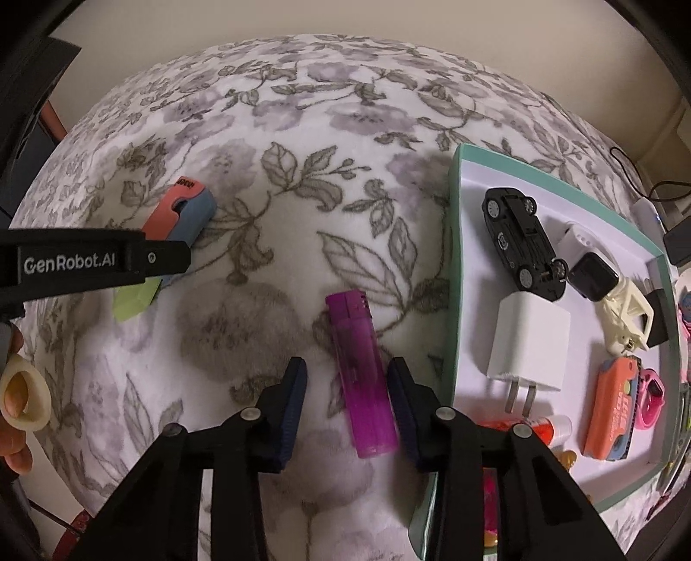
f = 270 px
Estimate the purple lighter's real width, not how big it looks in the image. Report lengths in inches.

~0.8 inches.

